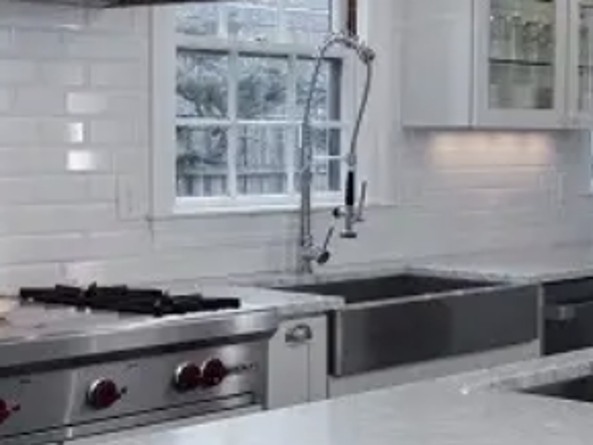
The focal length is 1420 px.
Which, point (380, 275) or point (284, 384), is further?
point (380, 275)

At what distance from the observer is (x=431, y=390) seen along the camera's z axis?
2712 mm

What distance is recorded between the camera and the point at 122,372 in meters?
3.46

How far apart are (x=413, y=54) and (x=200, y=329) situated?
1.99 m

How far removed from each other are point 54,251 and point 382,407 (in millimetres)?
1887

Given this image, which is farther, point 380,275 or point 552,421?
point 380,275

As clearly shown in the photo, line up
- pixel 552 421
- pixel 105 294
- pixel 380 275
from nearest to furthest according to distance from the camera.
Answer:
1. pixel 552 421
2. pixel 105 294
3. pixel 380 275

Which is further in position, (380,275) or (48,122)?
(380,275)

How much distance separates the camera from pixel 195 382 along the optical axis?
3.62 metres

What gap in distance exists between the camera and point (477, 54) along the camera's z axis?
5112 mm

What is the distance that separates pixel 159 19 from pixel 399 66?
114 centimetres

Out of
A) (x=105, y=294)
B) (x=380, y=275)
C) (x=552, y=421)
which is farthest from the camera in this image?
(x=380, y=275)

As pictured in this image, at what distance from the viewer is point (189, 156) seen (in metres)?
4.71

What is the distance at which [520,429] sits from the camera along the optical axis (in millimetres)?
2344

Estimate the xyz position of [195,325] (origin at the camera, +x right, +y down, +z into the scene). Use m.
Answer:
(-0.25, 0.25, 3.60)

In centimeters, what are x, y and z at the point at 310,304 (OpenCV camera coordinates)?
(4, 23, 397)

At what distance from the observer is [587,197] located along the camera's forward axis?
243 inches

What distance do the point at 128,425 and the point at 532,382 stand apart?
1.09m

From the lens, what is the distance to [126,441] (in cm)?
228

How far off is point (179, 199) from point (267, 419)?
7.46 feet

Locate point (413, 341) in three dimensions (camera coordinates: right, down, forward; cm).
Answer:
(36, 36, 432)

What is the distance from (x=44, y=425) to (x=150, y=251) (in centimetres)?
122

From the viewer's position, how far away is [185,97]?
4692 millimetres
